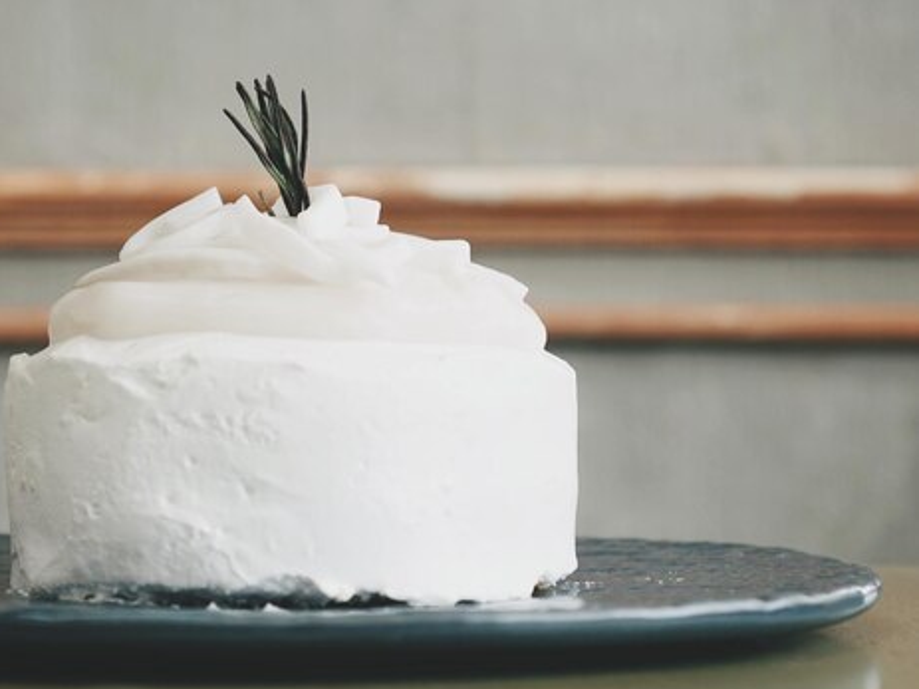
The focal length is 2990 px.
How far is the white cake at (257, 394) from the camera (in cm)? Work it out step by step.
Endpoints: (5, 394), (576, 394)
Real size ≈ 12.5 cm
Size in pixels = 576 - 5 = 571 px
Distance from the camera = focal length * real size / size in pixels = 2990 * 12.5 / 571 = 65.5 cm
